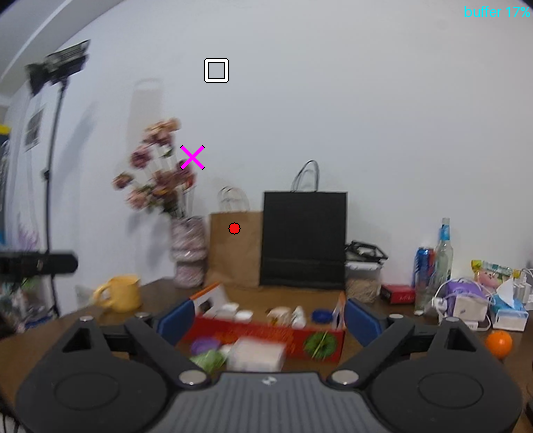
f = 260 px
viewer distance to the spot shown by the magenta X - 96.3 centimeters
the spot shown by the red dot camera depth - 85.7 centimeters
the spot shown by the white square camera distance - 93.7 centimeters
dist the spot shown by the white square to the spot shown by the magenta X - 38.4 centimeters
